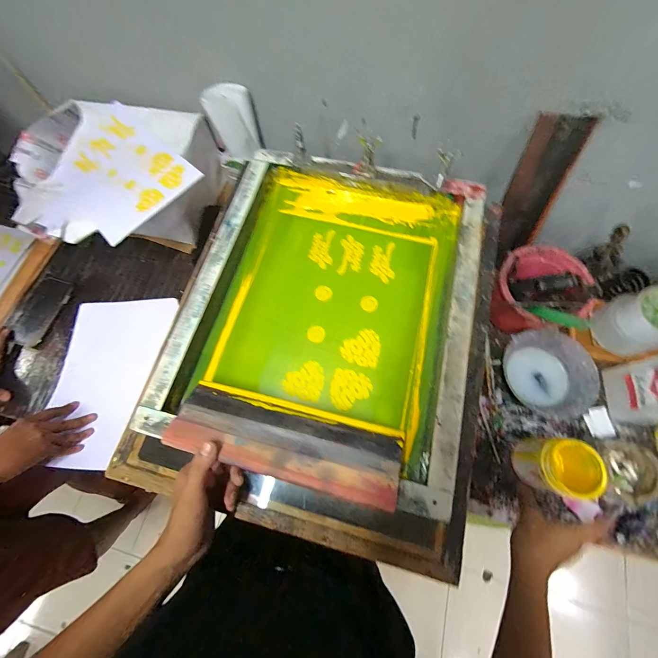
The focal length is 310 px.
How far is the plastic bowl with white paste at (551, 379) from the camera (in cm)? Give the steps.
Edge pixels: (503, 373), (599, 373)
Actual size: about 18.1 cm
Size in the image = 599 - 503 = 96 px
Depth = focal length * actual size / size in the image = 310 * 18.1 / 96 = 58.4 cm
